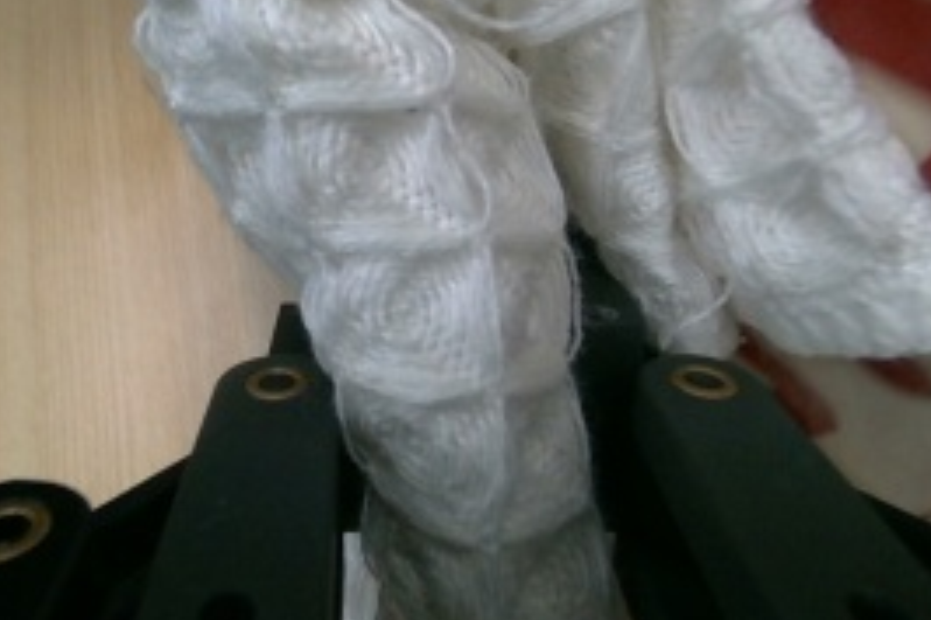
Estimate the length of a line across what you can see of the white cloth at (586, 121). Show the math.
Actual size ≈ 6.3 cm
Edges: (263, 257), (812, 27)
Apparent size = √((812 − 263)² + (257 − 27)²) = 595 px
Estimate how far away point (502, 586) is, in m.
0.072
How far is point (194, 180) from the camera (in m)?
0.184
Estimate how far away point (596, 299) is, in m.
0.085
